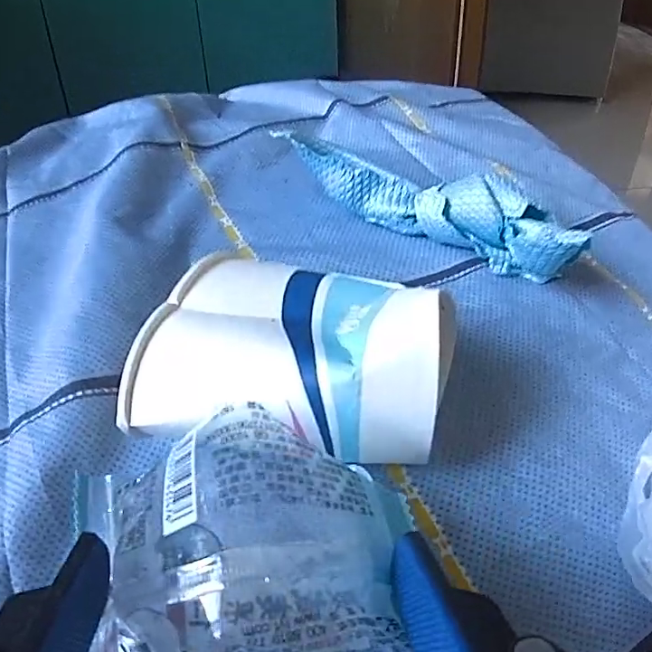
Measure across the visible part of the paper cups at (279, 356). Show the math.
True span: about 9.2 cm
Edge pixels: (134, 338), (448, 379)
Span in pixels = sqrt((448 - 134)^2 + (379 - 338)^2) = 317 px
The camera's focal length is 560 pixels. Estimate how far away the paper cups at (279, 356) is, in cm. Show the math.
Distance = focal length * true span / span in pixels = 560 * 9.2 / 317 = 16.3 cm
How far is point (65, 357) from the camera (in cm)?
20.5
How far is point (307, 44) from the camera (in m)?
1.435
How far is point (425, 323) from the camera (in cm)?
14.9
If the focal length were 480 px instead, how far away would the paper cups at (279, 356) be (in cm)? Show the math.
Distance = focal length * true span / span in pixels = 480 * 9.2 / 317 = 13.9 cm
